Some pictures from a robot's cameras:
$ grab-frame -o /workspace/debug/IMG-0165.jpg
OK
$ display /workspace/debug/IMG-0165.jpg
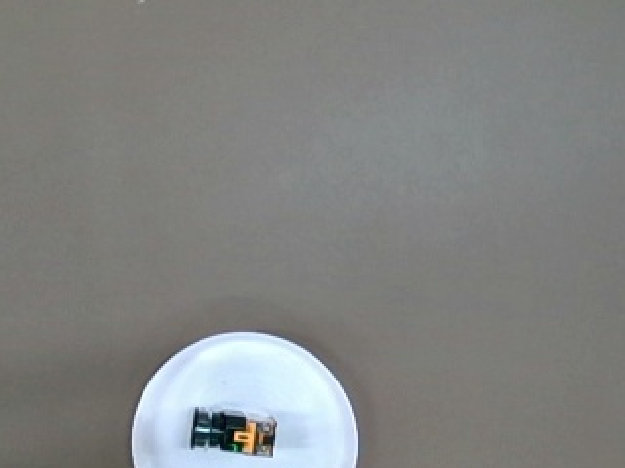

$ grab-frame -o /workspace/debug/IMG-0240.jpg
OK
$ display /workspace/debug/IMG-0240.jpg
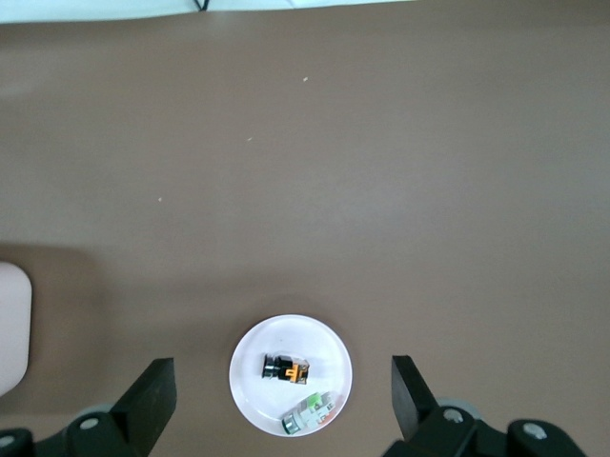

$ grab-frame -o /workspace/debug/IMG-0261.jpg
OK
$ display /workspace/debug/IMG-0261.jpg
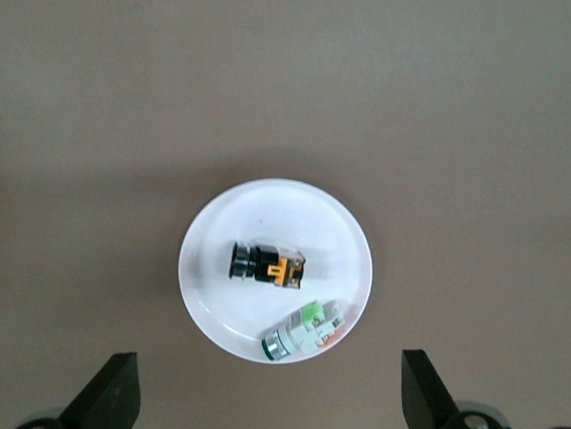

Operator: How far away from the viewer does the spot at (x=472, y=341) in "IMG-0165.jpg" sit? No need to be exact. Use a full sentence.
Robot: From the lens, the spot at (x=472, y=341) in "IMG-0165.jpg" is about 0.63m away.
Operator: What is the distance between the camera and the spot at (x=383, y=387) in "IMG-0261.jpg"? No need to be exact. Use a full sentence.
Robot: The distance between the camera and the spot at (x=383, y=387) in "IMG-0261.jpg" comes out to 0.47m.
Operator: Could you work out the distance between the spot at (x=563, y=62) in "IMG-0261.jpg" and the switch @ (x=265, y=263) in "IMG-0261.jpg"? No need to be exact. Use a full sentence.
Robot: The spot at (x=563, y=62) in "IMG-0261.jpg" and the switch @ (x=265, y=263) in "IMG-0261.jpg" are 0.33m apart.
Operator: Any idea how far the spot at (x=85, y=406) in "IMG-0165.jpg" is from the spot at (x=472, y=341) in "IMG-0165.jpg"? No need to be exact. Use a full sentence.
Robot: In the real scene, the spot at (x=85, y=406) in "IMG-0165.jpg" and the spot at (x=472, y=341) in "IMG-0165.jpg" are separated by 0.33m, point to point.
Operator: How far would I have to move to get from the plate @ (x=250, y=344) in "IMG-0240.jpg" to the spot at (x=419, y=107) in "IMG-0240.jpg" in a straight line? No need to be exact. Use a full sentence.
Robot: The vector from the plate @ (x=250, y=344) in "IMG-0240.jpg" to the spot at (x=419, y=107) in "IMG-0240.jpg" has a length of 0.45m.
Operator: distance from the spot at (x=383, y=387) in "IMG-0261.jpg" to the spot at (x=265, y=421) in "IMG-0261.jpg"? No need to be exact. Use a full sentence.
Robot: The spot at (x=265, y=421) in "IMG-0261.jpg" lies at a distance from the spot at (x=383, y=387) in "IMG-0261.jpg" of about 0.13m.
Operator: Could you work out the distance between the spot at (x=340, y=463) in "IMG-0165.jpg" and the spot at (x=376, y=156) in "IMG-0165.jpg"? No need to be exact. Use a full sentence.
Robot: Between the spot at (x=340, y=463) in "IMG-0165.jpg" and the spot at (x=376, y=156) in "IMG-0165.jpg", the distance is 0.25m.
